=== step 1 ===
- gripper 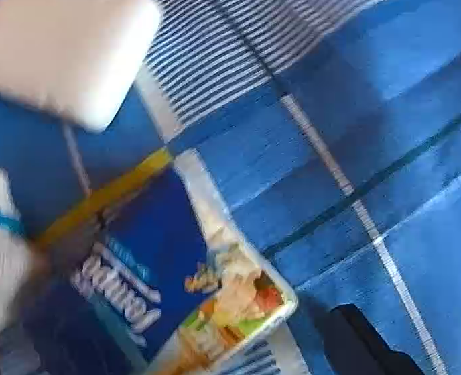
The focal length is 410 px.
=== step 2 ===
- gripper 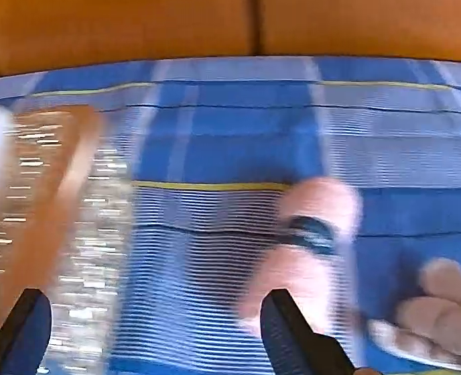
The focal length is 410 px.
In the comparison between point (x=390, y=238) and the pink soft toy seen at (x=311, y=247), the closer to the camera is the pink soft toy seen at (x=311, y=247).
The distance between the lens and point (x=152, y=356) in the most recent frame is 9 inches.
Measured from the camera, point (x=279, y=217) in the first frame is 5 inches away.
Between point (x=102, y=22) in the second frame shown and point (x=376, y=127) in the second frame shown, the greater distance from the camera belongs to point (x=102, y=22) in the second frame shown.
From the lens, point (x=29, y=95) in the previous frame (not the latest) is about 6 inches away.
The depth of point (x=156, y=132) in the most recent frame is 15 inches.
